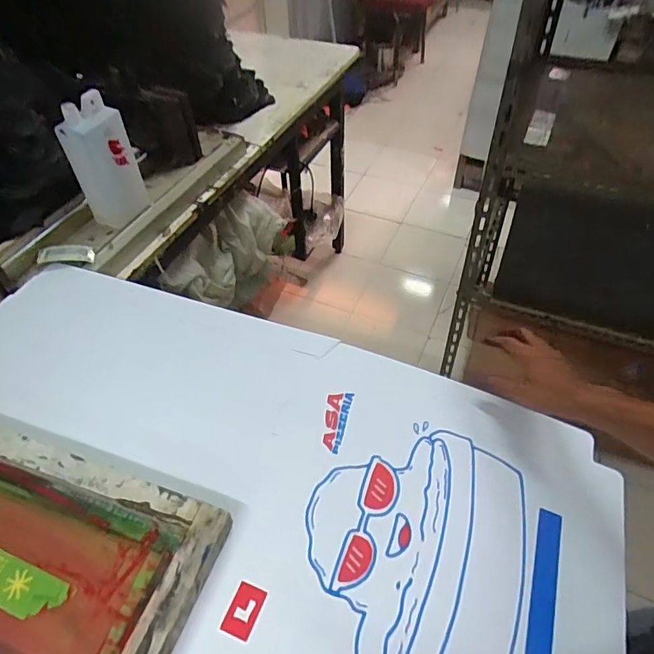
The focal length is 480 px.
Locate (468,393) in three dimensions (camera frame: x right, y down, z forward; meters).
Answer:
(0.193, 0.091, 0.660)

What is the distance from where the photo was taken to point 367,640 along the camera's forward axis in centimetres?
47.6

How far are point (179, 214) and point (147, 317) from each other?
32.9 centimetres

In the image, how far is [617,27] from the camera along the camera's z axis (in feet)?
5.28

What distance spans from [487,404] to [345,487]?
0.23m

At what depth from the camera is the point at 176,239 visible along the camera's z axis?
968 mm

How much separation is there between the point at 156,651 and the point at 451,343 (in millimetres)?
1140

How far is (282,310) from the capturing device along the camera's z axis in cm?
176.3

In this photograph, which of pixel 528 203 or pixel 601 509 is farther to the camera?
pixel 528 203

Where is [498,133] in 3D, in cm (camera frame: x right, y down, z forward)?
(34.0, -38.4, 95.9)

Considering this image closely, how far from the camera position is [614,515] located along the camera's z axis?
1.895 ft

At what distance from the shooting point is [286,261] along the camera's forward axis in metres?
1.84

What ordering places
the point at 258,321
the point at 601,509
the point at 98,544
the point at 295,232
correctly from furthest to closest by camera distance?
1. the point at 295,232
2. the point at 258,321
3. the point at 601,509
4. the point at 98,544

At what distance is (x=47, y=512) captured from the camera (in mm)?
554

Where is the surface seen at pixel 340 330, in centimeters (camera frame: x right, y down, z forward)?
(4.9, 1.1, 171.1)

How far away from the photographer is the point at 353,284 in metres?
1.91

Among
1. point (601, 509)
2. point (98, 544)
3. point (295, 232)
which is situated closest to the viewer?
point (98, 544)

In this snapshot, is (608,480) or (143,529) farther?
(608,480)

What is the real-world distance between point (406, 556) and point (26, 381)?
57.9 centimetres

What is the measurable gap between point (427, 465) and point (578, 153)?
0.72 m

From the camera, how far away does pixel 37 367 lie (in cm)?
71.1

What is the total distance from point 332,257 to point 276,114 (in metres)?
0.72

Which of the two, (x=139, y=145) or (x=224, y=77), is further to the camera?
(x=224, y=77)
